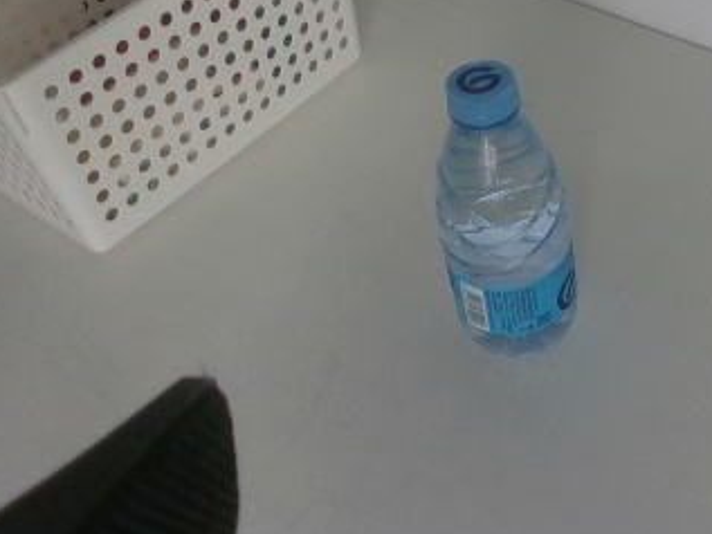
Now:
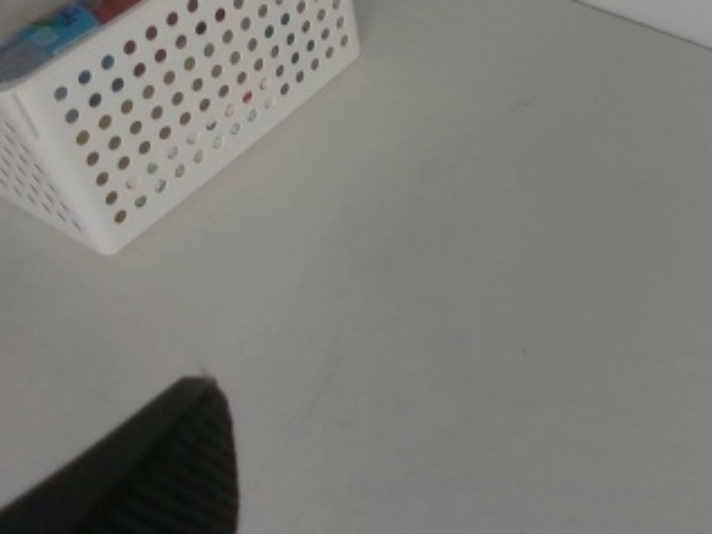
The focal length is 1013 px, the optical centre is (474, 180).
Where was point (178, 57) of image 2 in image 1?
[171, 56]
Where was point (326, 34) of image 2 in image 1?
[325, 36]
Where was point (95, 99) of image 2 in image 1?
[86, 98]
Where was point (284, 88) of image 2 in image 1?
[281, 89]
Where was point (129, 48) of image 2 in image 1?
[121, 47]
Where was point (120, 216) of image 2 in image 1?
[111, 214]
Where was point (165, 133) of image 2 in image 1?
[157, 132]
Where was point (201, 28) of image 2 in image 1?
[195, 27]
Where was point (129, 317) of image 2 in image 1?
[125, 316]
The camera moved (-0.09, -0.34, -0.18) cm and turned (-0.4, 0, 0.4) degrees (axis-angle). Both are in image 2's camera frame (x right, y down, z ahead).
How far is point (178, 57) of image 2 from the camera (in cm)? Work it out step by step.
Match in image 1: (171, 56)
Lens distortion: small
With the camera's turn undone = (171, 56) rotated by (0.4, 0, -0.4) degrees = (170, 51)
Parallax in x = 170 - 178 = -8 px, too small to triangulate
Estimated depth ~ 59.2 cm
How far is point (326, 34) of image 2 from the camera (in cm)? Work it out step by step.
Match in image 1: (325, 36)
Lens distortion: small
With the camera's turn undone = (325, 36) rotated by (0.4, 0, -0.4) degrees = (324, 30)
Parallax in y = 30 - 34 = -4 px, too small to triangulate
Estimated depth ~ 70.3 cm
